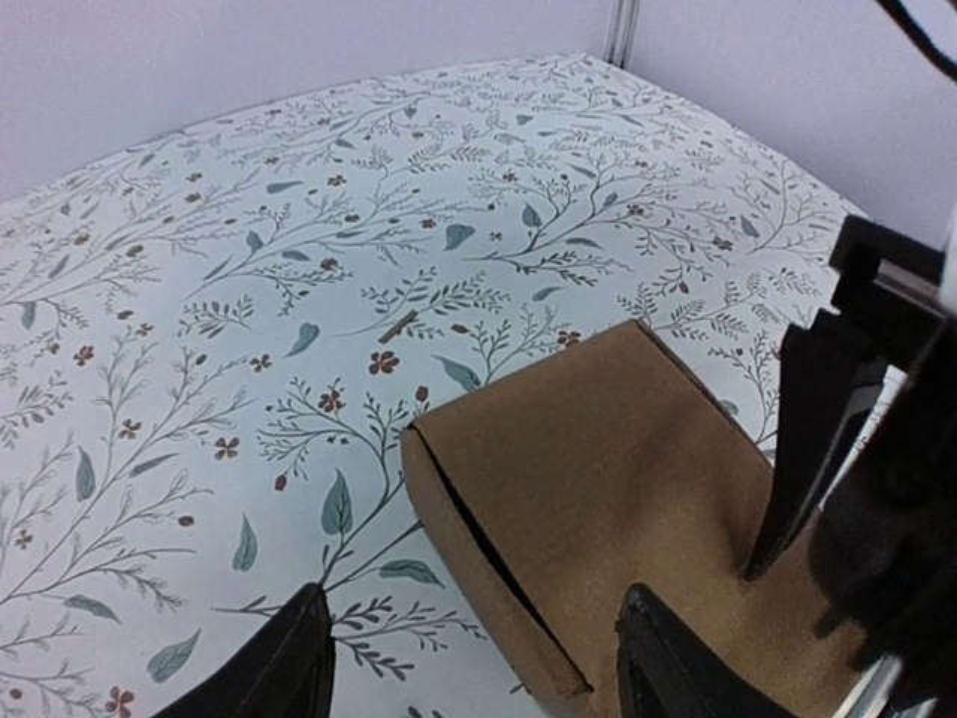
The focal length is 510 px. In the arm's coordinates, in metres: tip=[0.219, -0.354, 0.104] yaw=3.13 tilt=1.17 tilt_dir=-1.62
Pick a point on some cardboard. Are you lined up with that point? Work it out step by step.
Cardboard: pixel (592, 474)
Going straight down, the gripper lands at: (455, 668)
Offset right in the picture ≈ 0.039 m
Offset up in the picture ≈ 0.051 m
Picture right, in the arm's axes = (cos(yaw), sin(yaw)) = (cos(3.13), sin(3.13)) = (-1.000, 0.012)
Picture up, in the arm's axes = (-sin(yaw), cos(yaw)) = (-0.012, -1.000)
Move = offset right * picture right + offset up * picture up = 0.039 * (-1.000, 0.012) + 0.051 * (-0.012, -1.000) = (-0.040, -0.051) m
Goal = tip + move = (0.219, -0.354) + (-0.040, -0.051) = (0.179, -0.405) m
Length of the move = sqrt((-0.040)^2 + (-0.051)^2) = 0.065 m
Lined up (within 0.02 m)? 0.065 >= 0.02, so no
